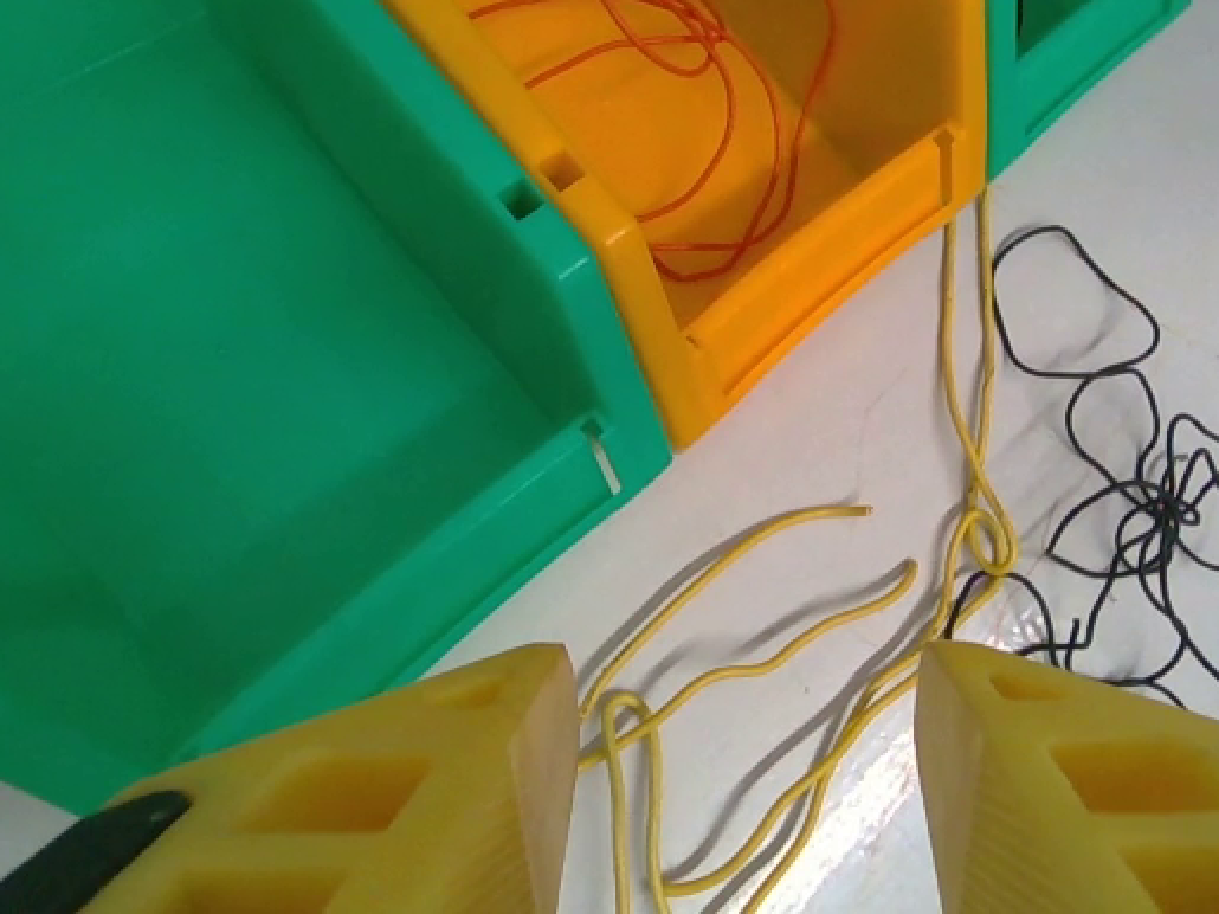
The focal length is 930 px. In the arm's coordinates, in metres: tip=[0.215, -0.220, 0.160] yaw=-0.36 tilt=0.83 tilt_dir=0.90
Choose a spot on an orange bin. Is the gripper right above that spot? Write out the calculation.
Orange bin: at (919, 62)
Where the gripper would land: (560, 678)
Error right in the picture ≈ 0.077 m
Error up in the picture ≈ 0.150 m
Picture right, in the arm's axes = (cos(yaw), sin(yaw)) = (cos(-0.36), sin(-0.36)) = (0.936, -0.352)
Picture up, in the arm's axes = (-sin(yaw), cos(yaw)) = (0.352, 0.936)
Move = error right · picture right + error up · picture up = 0.077 · (0.936, -0.352) + 0.150 · (0.352, 0.936) = (0.125, 0.113) m
Goal = tip + move = (0.215, -0.220) + (0.125, 0.113) = (0.340, -0.107) m
Length of the move = √(0.125² + 0.113²) = 0.169 m
Lined up (within 0.02 m)? 0.169 ≥ 0.02, so no
